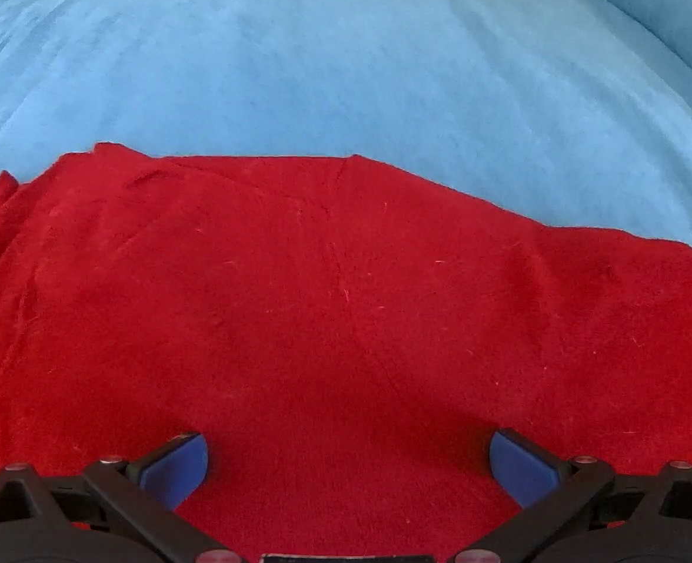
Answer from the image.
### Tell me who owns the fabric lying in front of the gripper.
The photo can't show who owns it, so I can't tell.

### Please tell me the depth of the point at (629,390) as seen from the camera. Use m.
About 0.129m

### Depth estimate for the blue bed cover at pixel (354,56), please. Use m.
About 0.250m

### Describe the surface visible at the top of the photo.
A soft, light blue fabric surface

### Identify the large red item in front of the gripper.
It is a piece of soft, slightly wrinkled red cloth, possibly a garment or blanket.

